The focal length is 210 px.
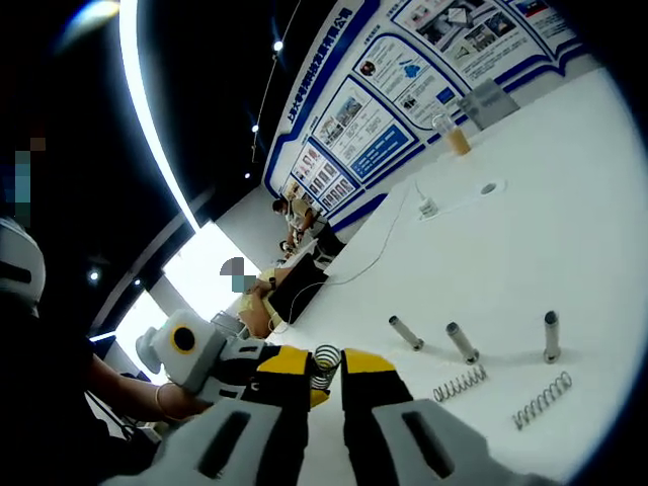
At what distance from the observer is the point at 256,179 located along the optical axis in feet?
15.975

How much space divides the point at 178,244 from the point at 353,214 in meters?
3.813

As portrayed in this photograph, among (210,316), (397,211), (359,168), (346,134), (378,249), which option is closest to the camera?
(378,249)

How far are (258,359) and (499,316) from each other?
0.241 m

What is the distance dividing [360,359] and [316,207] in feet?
13.950

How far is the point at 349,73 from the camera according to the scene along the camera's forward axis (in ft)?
5.640

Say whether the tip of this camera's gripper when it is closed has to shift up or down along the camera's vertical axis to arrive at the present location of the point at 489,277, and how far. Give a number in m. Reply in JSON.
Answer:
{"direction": "up", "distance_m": 0.027}

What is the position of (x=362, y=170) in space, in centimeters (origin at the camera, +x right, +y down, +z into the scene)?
(48.7, -110.6, 278.6)

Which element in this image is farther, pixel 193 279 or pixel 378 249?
pixel 193 279

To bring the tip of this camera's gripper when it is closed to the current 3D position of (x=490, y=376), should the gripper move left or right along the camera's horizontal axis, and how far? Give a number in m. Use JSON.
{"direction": "right", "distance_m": 0.139}

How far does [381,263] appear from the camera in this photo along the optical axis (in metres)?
0.514

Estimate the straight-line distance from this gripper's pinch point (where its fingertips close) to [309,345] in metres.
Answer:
0.365

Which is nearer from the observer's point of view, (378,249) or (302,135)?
(378,249)

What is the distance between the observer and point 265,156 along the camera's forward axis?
3.934 m

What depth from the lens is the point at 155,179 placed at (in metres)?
2.414

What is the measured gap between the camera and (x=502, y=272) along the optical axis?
19.3 cm

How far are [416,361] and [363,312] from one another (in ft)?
0.629

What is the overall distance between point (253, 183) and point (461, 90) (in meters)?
4.739

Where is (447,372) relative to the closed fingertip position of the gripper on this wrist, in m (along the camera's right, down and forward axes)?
(0.116, 0.061, 0.039)

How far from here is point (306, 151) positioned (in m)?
3.156

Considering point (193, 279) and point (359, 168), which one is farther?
point (193, 279)

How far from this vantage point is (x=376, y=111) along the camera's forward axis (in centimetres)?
196.4

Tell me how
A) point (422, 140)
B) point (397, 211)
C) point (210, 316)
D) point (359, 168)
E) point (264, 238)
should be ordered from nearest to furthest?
point (397, 211)
point (422, 140)
point (359, 168)
point (210, 316)
point (264, 238)

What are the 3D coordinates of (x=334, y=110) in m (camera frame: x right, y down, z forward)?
(0.085, -1.750, 2.264)

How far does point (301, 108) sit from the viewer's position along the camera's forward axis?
2.516 metres

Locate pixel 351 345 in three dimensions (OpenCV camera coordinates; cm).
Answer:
(4.1, 16.3, 33.6)

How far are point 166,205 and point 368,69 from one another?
388.6 cm
